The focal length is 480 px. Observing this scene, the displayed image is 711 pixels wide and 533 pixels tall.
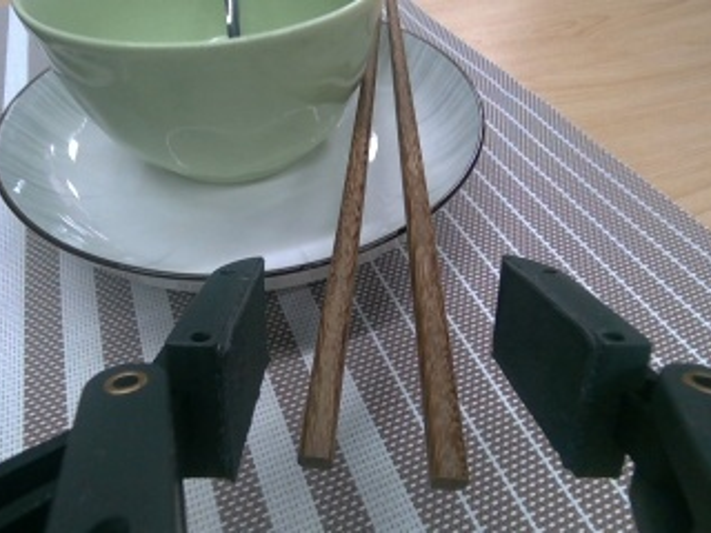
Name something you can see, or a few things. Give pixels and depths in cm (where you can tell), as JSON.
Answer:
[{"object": "chopsticks", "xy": [425, 276]}, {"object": "plate", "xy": [61, 209], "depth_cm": 16.1}]

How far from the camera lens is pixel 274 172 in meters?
0.183

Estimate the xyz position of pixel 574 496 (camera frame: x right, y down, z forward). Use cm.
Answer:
(5.6, 5.9, 12.5)

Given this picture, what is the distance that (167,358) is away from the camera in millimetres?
69

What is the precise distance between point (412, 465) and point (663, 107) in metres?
0.229

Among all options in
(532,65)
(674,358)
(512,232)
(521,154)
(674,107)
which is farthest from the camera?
(532,65)

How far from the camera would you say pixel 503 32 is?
0.303m

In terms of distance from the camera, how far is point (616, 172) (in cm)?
21.4

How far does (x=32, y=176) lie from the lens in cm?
16.3

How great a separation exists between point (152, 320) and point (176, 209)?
1.78 inches

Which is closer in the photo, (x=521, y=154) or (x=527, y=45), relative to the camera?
(x=521, y=154)

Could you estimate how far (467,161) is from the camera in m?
0.163

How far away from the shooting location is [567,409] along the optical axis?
0.079 meters

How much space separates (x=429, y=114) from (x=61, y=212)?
14.9 cm

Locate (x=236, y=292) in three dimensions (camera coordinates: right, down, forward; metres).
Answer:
(-0.021, 0.004, 0.083)

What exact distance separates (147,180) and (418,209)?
0.406ft

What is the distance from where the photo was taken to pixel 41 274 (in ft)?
0.537

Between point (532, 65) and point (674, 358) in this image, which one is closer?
point (674, 358)
